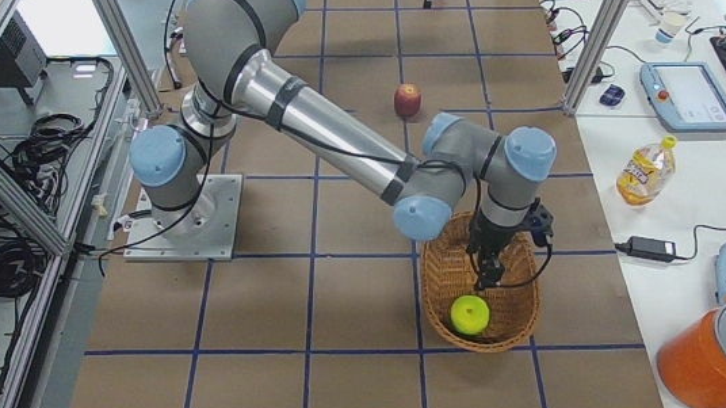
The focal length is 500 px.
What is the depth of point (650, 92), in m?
1.530
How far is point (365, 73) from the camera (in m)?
1.501
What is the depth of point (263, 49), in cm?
70.3
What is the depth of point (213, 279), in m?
1.154
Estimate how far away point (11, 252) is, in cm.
195.0
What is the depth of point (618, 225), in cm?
130.8
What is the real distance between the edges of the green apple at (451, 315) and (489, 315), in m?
0.078
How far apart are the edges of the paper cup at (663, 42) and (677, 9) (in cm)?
11.5
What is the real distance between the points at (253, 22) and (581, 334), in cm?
87.4
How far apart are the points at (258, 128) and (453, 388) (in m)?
0.879
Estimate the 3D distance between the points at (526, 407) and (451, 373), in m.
0.159
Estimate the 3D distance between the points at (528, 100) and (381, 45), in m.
0.490
